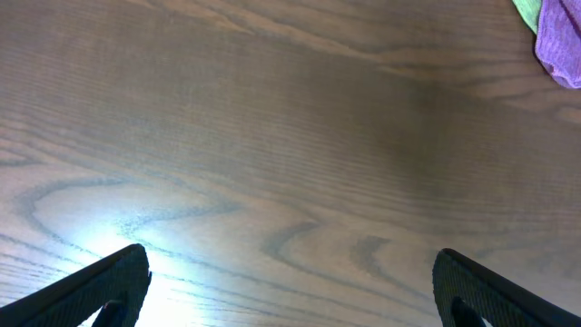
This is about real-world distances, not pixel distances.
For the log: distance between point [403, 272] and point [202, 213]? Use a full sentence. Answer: Between point [403, 272] and point [202, 213], the distance is 22 centimetres.
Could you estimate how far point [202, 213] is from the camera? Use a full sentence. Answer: The camera is separated from point [202, 213] by 29 centimetres.
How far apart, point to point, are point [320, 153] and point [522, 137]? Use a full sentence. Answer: The distance of point [320, 153] from point [522, 137] is about 24 centimetres.
